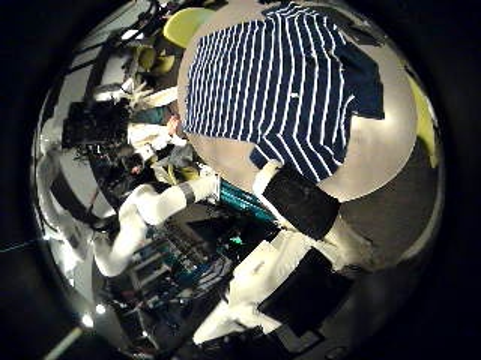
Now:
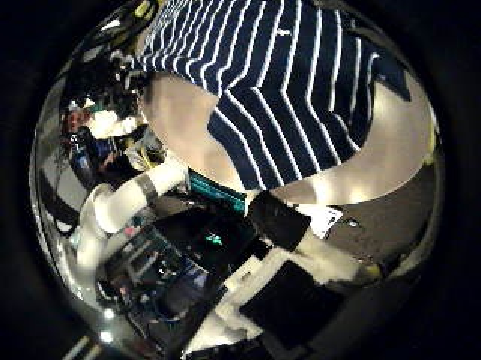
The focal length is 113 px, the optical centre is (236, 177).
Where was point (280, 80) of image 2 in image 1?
[292, 128]
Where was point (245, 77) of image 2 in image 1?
[273, 127]
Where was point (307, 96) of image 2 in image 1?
[307, 138]
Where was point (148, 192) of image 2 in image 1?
[188, 197]
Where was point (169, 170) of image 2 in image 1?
[205, 182]
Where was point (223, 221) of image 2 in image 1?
[245, 227]
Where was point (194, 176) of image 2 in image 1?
[225, 189]
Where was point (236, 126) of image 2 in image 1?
[264, 154]
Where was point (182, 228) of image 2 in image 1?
[211, 230]
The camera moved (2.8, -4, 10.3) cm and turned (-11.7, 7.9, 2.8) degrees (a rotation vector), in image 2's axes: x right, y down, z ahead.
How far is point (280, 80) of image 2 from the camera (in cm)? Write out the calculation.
In image 1: (292, 128)
Lens distortion: too large to triangulate
Estimated depth ≈ 10.2 cm
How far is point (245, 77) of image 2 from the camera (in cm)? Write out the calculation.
In image 1: (273, 127)
Lens distortion: too large to triangulate
Estimated depth ≈ 11.5 cm
